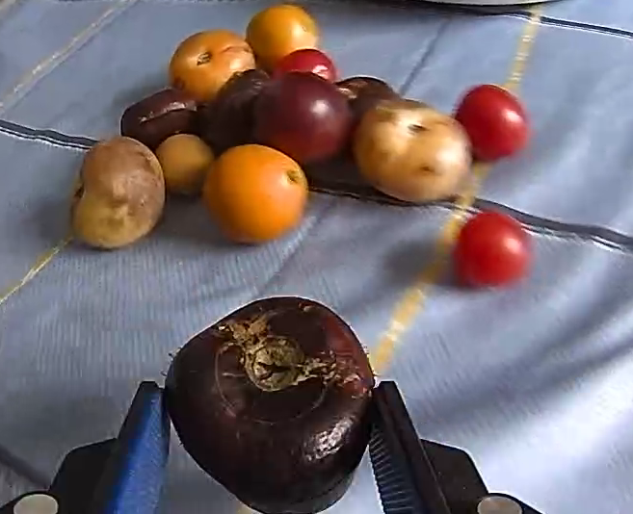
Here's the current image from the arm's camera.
> Can you tell how far the surface at [592, 331] is from the camera, in centimetres? Tell me briefly.
I'd estimate 18.1 cm.
> Length of the straight line joining the surface at [321, 150] and the surface at [583, 69], in centimetres? Tell me briefly.
Approximately 15.9 cm.
> Which of the surface at [429, 282] and the surface at [30, 244] is at the front, depth-wise? Tell me briefly.
That would be the surface at [429, 282].
> So is the surface at [402, 254] further from the camera than 30 cm, would you say? True or false?
false
> I'd like to know the distance between the surface at [592, 331] and the surface at [520, 508]. Give it in centimetres. Tell me briefly.
Roughly 12.2 cm in a straight line.
> Of the surface at [321, 150] and the surface at [520, 508], is the latter farther from the camera? True or false?
false
